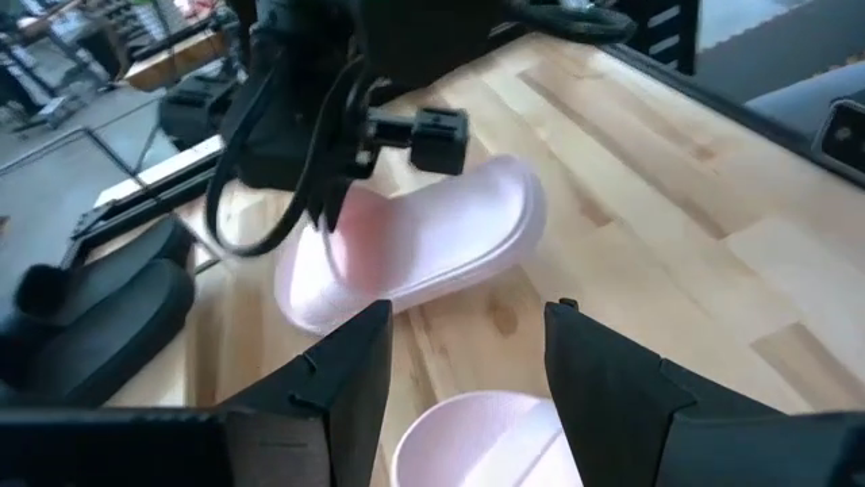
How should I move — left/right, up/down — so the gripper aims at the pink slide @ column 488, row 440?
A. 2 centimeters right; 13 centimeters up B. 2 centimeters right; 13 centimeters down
B
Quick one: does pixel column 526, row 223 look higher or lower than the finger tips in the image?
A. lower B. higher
B
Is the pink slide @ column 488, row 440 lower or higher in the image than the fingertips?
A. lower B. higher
A
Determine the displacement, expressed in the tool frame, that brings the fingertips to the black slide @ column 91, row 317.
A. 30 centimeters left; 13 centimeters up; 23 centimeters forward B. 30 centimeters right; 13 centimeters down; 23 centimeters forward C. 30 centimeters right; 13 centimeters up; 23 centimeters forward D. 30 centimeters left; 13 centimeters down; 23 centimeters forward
D
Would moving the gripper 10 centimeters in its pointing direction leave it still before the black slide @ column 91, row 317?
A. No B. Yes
B
